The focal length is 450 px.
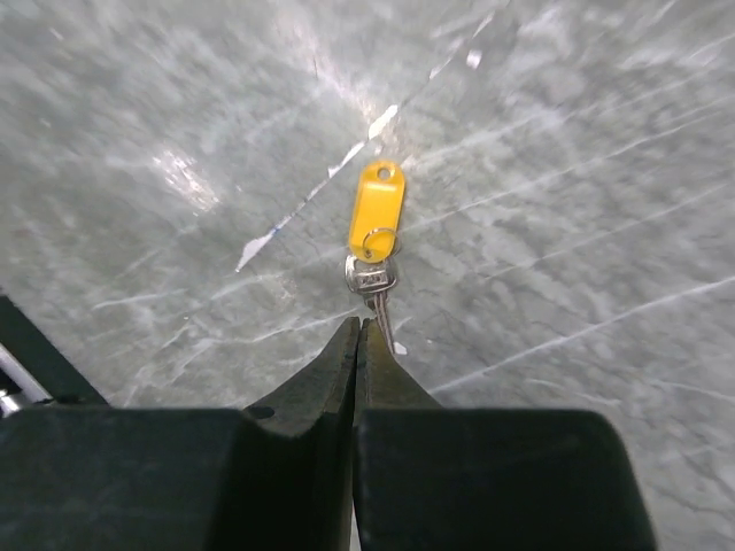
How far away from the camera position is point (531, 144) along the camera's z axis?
21.2 centimetres

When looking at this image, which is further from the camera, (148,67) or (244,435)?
(148,67)

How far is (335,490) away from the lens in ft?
0.21

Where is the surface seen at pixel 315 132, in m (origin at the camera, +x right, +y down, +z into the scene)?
(-0.030, -0.069, 0.220)

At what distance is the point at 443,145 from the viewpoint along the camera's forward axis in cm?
21.6

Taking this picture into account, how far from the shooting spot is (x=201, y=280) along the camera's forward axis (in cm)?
22.9

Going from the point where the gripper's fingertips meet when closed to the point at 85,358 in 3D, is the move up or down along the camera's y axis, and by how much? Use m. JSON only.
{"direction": "down", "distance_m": 0.027}

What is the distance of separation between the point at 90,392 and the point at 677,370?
0.982 feet

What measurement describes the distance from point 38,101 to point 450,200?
216mm

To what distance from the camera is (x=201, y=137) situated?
0.22 meters

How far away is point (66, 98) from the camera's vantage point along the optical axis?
228 millimetres

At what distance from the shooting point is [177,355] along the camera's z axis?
0.23 m

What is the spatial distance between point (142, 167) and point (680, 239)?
0.868ft

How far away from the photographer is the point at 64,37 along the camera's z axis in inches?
8.91

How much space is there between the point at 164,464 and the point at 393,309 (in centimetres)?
19.2

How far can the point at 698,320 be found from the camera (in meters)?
0.21

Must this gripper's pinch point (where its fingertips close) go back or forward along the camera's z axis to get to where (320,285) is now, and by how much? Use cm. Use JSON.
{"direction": "forward", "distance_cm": 7.5}

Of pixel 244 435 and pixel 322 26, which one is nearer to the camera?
pixel 244 435

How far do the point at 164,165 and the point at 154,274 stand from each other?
0.183ft

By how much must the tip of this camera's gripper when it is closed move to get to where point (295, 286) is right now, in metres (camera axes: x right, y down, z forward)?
(-0.035, -0.012, 0.076)

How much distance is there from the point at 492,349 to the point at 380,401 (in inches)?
5.91

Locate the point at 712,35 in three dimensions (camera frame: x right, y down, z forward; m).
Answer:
(0.153, -0.108, 0.203)

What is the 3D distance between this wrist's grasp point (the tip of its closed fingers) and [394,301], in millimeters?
75

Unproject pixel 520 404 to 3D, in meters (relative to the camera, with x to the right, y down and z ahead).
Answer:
(0.071, 0.064, 0.221)
